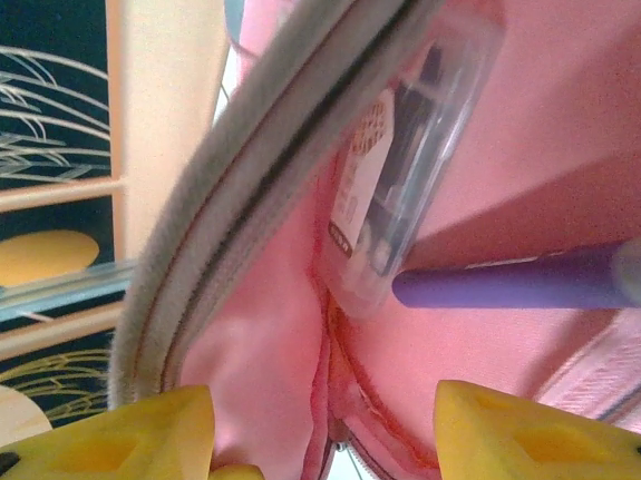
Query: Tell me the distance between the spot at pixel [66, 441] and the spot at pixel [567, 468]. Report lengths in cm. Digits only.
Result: 7.4
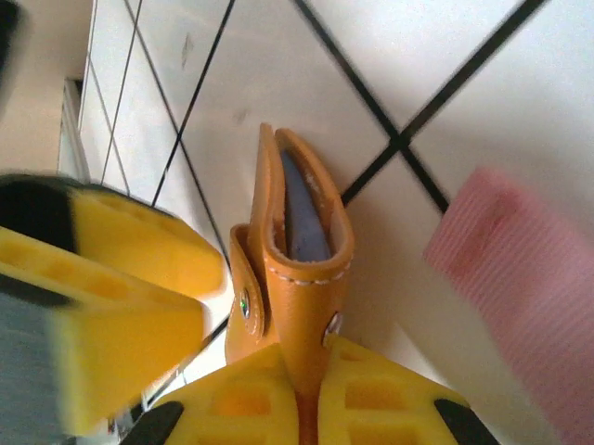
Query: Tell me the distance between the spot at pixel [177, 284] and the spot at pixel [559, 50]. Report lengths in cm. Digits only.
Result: 13.6
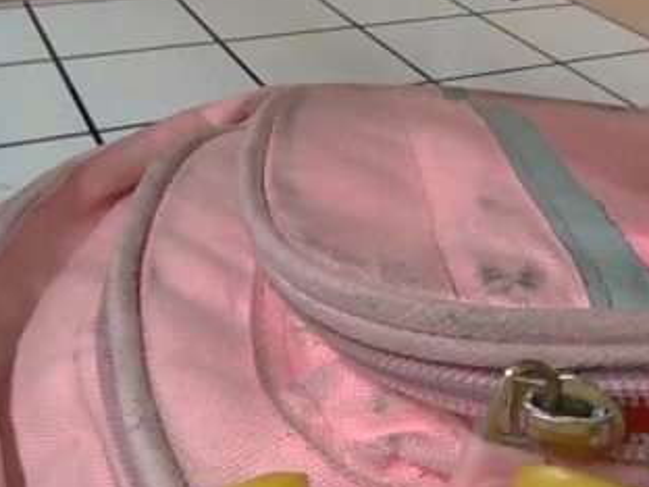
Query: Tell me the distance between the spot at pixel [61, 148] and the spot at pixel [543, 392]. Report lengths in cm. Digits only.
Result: 34.0
